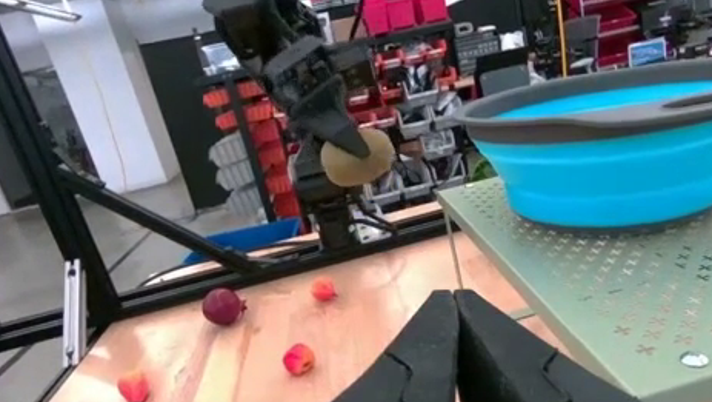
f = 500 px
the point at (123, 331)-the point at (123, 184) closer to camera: the point at (123, 331)
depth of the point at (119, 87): 5.30 meters
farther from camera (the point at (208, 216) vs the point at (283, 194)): the point at (208, 216)
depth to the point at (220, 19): 0.49 meters
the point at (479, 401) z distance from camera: 0.08 meters
